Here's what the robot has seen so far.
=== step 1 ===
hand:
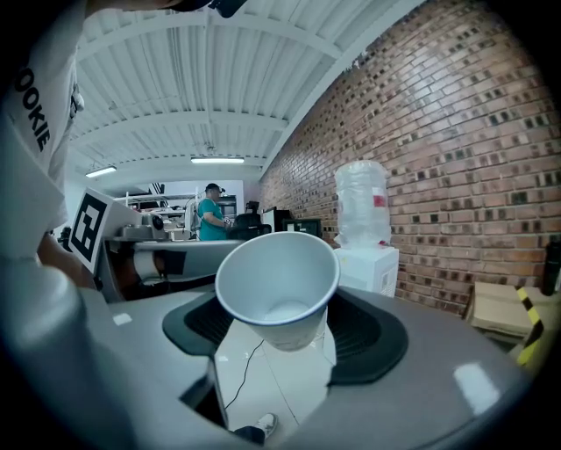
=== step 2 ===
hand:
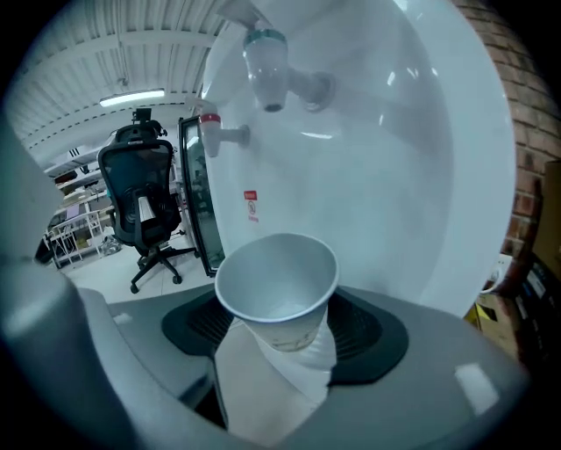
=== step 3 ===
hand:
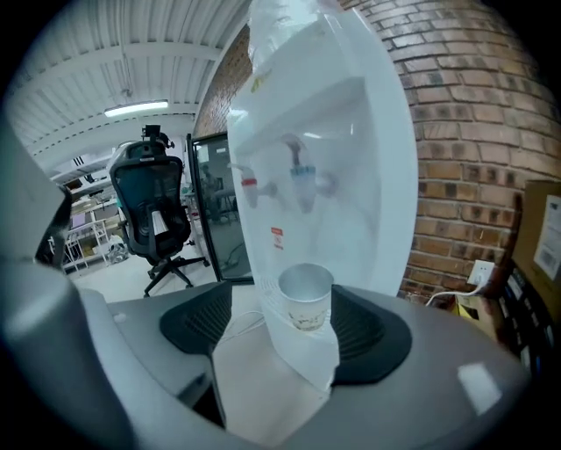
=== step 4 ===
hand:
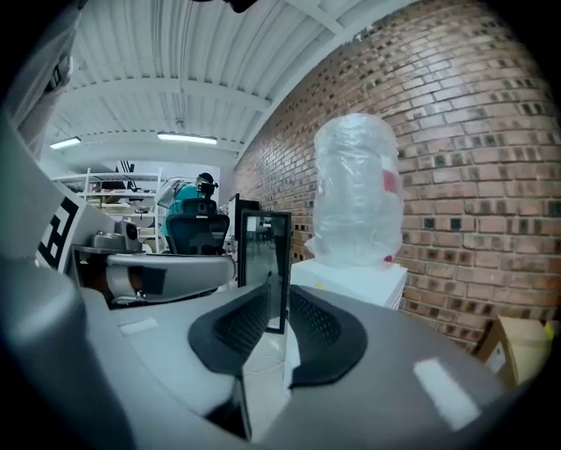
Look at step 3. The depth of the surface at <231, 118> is 0.7 feet.
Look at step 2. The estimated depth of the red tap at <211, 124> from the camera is 0.4 feet.
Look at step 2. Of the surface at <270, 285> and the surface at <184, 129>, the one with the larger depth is the surface at <184, 129>.
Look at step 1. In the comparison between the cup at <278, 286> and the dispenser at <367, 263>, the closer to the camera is the cup.
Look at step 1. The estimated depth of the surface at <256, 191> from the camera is 13.2 feet.
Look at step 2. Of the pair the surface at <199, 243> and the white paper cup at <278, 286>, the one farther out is the surface at <199, 243>.
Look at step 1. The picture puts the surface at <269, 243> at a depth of 0.3 feet.
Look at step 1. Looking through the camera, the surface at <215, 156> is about 7.9 feet away.
